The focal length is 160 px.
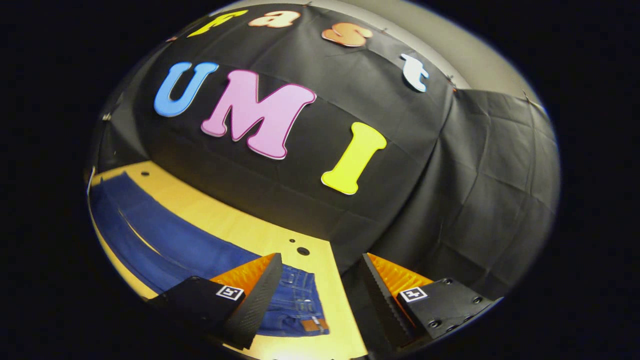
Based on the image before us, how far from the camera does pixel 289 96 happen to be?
0.468m

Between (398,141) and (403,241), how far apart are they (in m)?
0.562

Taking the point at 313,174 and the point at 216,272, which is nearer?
the point at 216,272

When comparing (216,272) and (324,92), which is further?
(324,92)

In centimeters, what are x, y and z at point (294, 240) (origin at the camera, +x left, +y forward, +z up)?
(11.2, 64.0, -27.6)

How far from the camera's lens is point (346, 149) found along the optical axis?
0.582 metres

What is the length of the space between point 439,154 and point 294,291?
94.5cm

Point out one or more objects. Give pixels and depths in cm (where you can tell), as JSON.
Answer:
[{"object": "jeans", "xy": [175, 240]}, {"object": "table", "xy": [224, 220], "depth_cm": 52.0}]

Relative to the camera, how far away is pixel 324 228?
2.331ft

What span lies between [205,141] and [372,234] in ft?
2.999

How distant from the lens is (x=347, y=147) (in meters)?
0.579

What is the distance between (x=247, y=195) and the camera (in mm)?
590

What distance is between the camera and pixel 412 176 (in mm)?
705

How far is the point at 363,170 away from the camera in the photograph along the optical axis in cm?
63.4

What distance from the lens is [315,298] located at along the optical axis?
36.0 centimetres

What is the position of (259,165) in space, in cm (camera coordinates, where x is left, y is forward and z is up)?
(22.3, 54.6, 7.5)

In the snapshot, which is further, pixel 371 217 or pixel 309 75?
pixel 371 217

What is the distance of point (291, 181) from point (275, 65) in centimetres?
51.4
